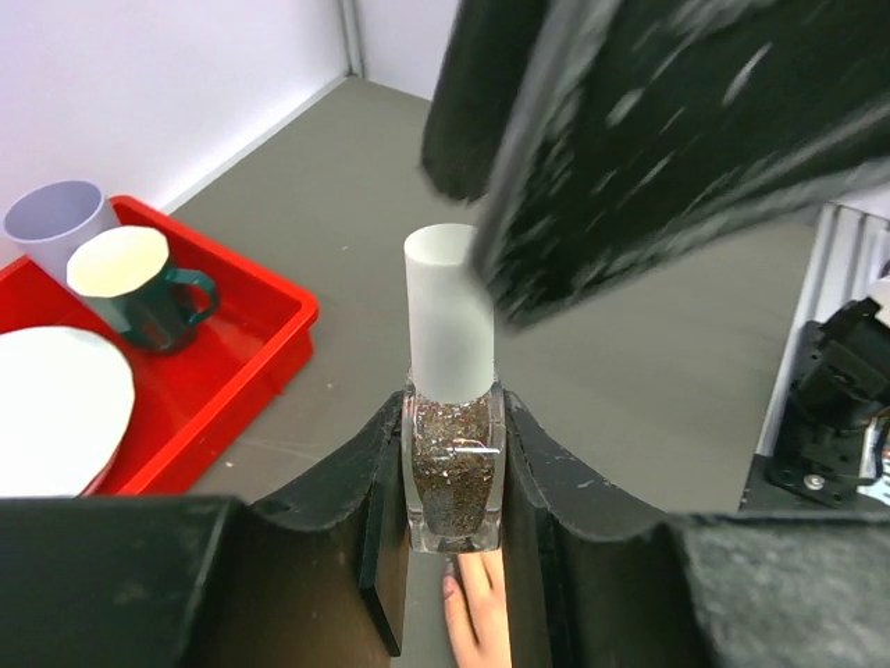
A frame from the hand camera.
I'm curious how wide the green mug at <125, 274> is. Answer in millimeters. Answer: roughly 85mm
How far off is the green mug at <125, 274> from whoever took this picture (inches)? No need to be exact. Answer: roughly 18in
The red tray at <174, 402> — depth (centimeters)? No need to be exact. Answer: roughly 52cm
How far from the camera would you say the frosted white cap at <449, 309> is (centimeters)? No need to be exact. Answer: roughly 9cm
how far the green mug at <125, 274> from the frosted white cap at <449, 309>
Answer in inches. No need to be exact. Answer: roughly 18in
